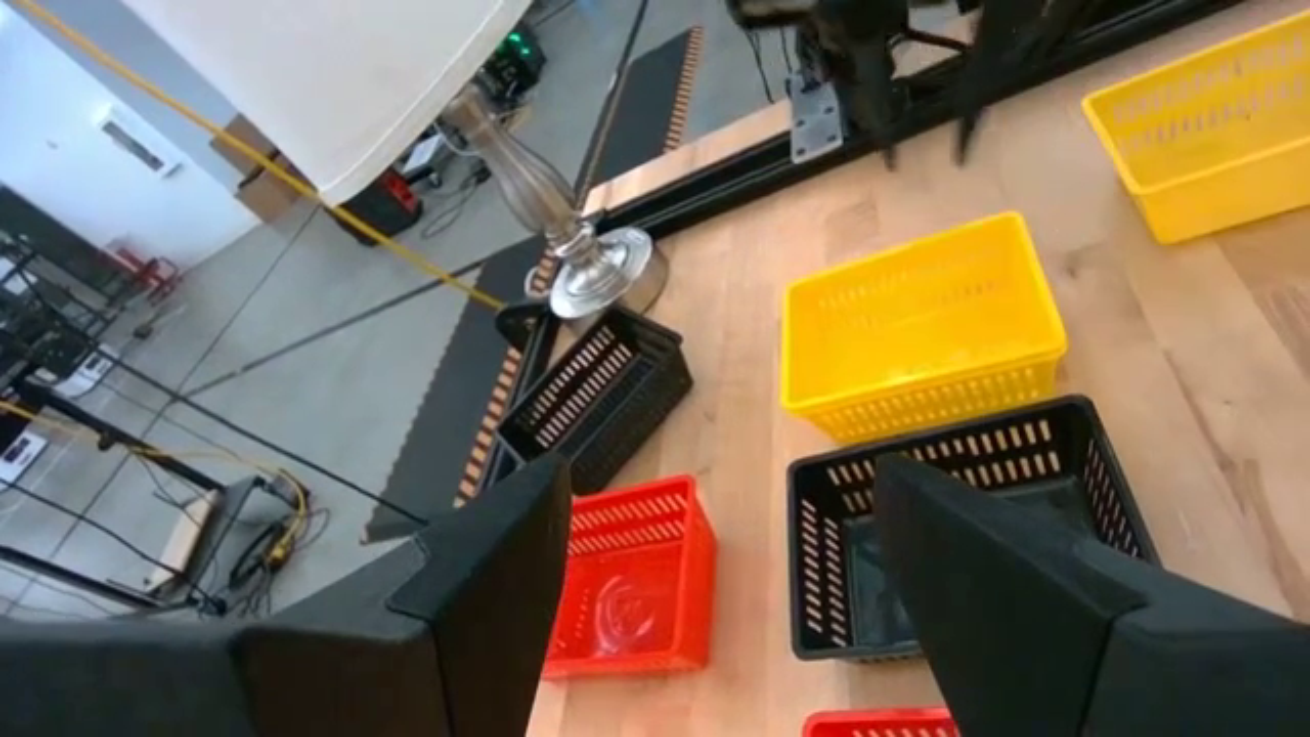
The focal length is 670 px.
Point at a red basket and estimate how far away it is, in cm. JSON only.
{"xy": [639, 574], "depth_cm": 45.6}
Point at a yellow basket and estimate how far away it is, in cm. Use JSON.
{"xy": [1202, 123], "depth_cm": 42.5}
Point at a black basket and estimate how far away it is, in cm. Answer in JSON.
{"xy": [621, 349], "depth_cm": 59.9}
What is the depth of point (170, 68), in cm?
484.7
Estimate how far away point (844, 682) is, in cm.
34.2
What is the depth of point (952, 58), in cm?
61.5
